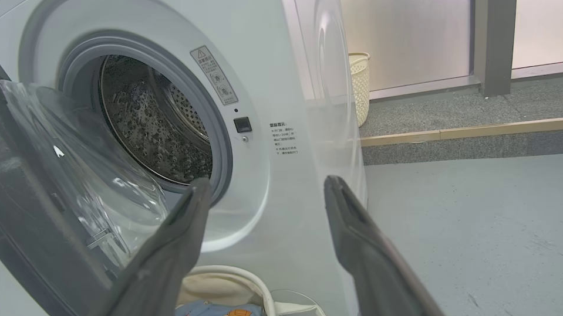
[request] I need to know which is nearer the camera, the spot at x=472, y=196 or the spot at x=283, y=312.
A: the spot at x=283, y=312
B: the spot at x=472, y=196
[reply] A
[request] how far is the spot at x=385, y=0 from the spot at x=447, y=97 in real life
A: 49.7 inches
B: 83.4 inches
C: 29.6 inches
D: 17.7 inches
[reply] D
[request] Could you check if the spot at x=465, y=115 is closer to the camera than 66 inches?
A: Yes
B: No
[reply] A
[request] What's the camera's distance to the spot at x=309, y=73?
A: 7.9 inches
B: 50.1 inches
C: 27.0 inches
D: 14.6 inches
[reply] D
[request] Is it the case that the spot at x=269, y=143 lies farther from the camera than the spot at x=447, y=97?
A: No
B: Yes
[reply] A
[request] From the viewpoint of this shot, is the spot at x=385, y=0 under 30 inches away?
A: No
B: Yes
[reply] A
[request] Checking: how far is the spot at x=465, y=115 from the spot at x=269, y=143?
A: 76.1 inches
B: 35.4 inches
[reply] B
